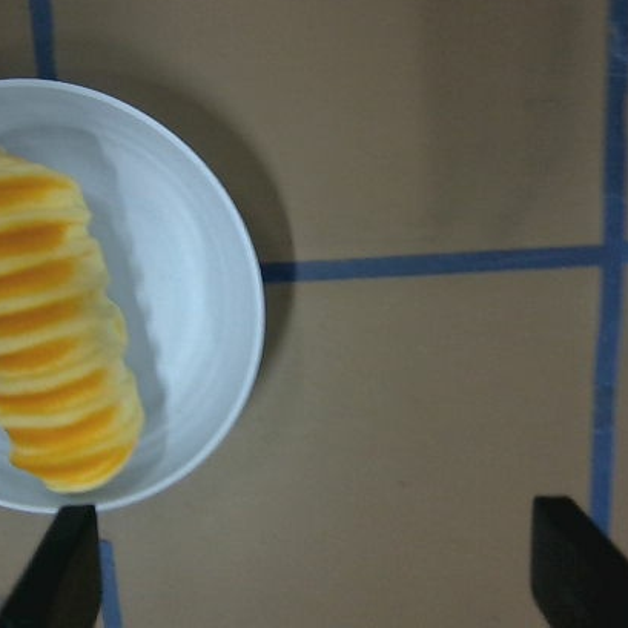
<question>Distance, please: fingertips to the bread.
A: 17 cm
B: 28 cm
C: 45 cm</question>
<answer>A</answer>
